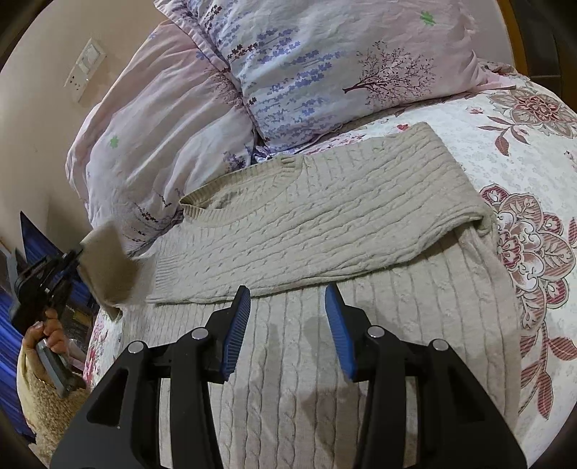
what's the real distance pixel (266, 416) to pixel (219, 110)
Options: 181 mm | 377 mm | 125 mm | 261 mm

377 mm

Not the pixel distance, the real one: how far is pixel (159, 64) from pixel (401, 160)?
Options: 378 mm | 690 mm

378 mm

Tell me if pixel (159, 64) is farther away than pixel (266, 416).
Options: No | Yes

Yes

